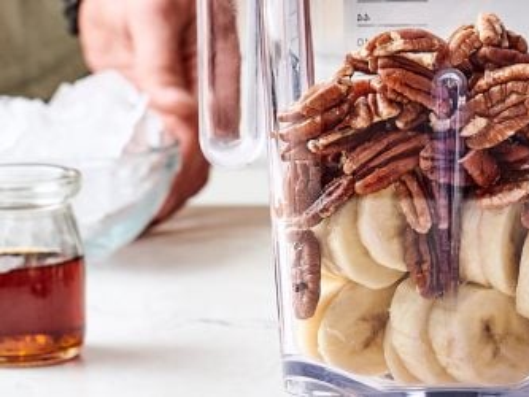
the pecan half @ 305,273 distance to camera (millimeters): 1059
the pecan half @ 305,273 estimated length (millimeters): 34
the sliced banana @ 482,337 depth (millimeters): 1043
